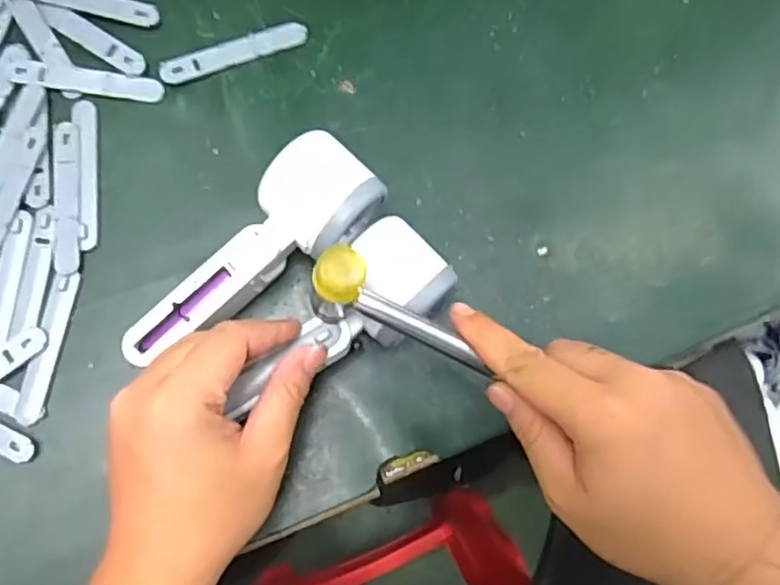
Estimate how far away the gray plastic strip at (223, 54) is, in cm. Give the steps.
Edge pixels: (159, 78), (308, 29)
Actual span ~ 10.0 cm
Span in pixels = sqrt((308 - 159)**2 + (78 - 29)**2) = 157 px
Focal length ~ 650 px
Depth = focal length * actual span / span in pixels = 650 * 10.0 / 157 = 41.4 cm
